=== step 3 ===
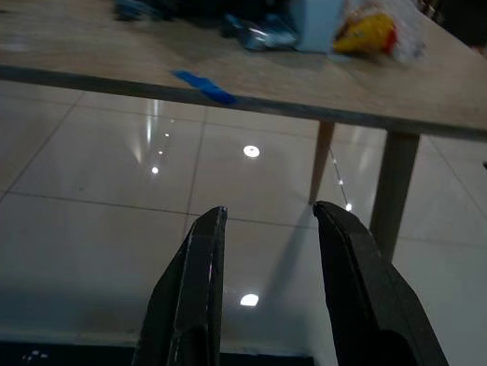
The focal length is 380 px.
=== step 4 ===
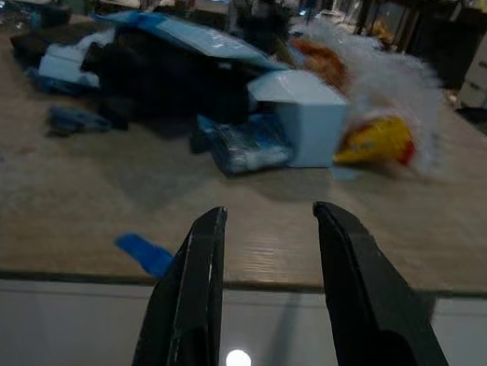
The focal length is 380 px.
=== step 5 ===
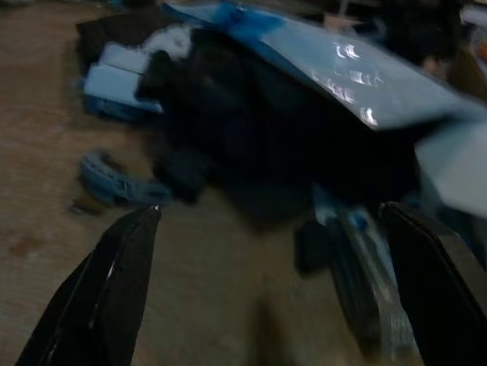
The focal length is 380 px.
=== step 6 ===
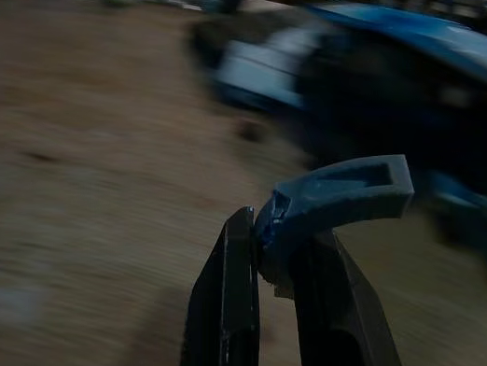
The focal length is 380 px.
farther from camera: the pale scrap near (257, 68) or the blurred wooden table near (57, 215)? pale scrap
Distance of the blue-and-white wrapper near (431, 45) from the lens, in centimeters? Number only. 20.8
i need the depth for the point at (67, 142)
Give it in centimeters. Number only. 23.6
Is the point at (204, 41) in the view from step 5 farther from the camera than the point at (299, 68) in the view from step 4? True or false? False.
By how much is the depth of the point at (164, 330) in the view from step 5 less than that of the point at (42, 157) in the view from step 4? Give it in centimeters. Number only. 16.3
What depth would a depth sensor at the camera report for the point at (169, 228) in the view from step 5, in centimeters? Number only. 20.2
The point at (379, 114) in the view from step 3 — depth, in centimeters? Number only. 35.7
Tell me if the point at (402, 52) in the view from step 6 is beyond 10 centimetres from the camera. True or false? True.
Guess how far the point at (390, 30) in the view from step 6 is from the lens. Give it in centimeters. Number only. 21.9
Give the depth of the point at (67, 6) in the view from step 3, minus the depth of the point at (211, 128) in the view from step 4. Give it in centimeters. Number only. 6.5
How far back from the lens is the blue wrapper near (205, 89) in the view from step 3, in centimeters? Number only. 34.3
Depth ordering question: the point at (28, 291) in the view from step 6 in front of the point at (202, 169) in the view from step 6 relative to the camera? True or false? True.
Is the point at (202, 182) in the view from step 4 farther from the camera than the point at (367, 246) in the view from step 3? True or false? True.
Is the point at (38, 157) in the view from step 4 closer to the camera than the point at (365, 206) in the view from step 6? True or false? False.
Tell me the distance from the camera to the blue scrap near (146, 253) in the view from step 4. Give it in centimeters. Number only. 25.2
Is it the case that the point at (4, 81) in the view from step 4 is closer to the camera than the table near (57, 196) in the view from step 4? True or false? False.
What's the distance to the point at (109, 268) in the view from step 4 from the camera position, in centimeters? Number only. 23.8
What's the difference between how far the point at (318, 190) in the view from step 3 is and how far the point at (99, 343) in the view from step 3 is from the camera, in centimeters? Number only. 38.2
